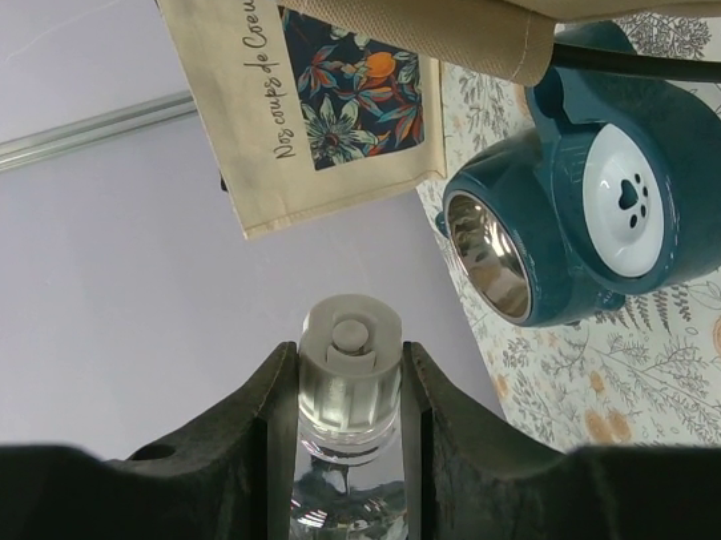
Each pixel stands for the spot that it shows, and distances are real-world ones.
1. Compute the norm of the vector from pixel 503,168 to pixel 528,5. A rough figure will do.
25 centimeters or so.
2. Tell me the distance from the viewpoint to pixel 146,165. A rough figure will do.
Pixel 146,165 sits about 83 centimeters away.
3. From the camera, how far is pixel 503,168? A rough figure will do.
Roughly 38 centimeters from the viewpoint.
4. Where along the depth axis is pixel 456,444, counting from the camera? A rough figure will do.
Roughly 8 centimeters from the viewpoint.
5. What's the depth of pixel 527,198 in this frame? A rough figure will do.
I'd say 36 centimeters.
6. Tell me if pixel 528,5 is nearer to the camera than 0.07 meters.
no
